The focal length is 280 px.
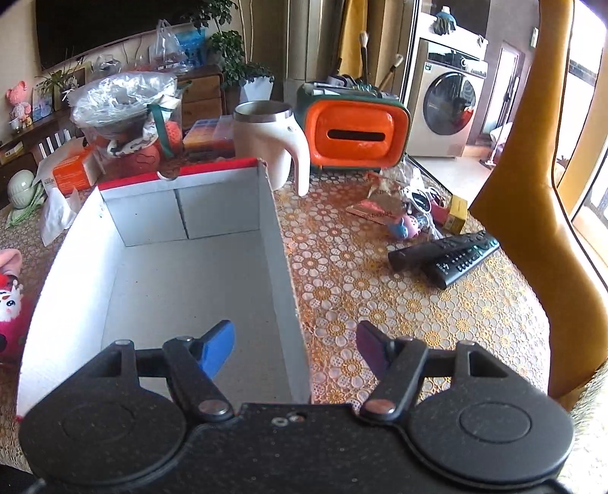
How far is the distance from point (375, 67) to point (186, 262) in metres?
1.510

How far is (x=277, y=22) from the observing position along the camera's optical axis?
50.37 inches

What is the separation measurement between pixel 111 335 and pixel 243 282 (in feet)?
0.547

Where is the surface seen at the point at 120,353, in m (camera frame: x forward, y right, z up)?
(0.075, -0.058, -0.030)

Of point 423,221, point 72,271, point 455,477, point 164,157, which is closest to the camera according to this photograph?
point 455,477

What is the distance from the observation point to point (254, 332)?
27.4 centimetres

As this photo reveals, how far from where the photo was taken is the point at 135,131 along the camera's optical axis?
1.346 ft

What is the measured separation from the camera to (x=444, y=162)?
178.9cm

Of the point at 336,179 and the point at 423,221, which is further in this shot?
the point at 336,179

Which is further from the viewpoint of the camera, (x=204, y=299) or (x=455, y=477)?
(x=204, y=299)

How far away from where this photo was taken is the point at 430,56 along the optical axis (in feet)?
3.916

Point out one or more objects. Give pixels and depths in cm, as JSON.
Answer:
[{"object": "red cardboard box", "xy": [182, 266], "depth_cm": 32.7}]

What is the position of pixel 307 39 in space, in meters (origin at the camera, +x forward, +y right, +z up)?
(1.237, 0.044, 1.242)

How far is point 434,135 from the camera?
1.632 meters

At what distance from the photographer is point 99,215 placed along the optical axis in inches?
10.56

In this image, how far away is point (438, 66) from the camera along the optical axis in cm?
124.7

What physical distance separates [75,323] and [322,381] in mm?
247

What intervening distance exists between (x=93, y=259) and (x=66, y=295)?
0.066 meters
